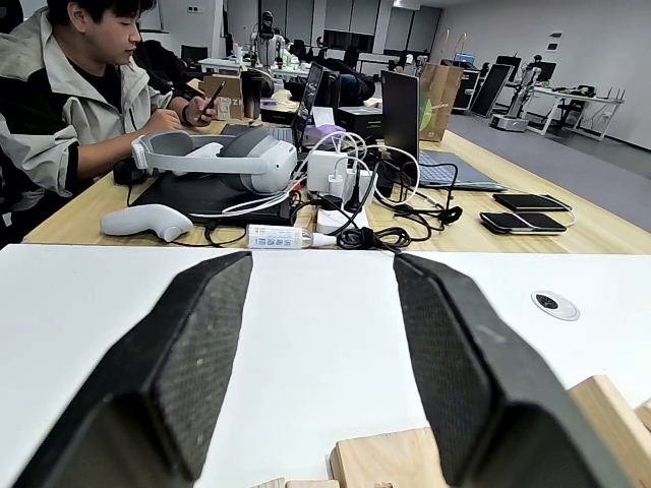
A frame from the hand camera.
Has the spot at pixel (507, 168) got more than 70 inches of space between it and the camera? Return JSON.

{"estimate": false}

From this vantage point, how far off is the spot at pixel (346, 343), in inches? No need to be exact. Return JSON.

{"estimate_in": 13}

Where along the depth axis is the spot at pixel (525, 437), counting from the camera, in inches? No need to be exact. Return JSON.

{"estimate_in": 2}

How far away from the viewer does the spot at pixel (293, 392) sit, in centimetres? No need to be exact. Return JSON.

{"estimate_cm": 28}

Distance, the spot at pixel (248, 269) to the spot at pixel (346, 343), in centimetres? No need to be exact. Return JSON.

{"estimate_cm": 26}

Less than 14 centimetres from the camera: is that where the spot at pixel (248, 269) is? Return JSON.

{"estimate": true}

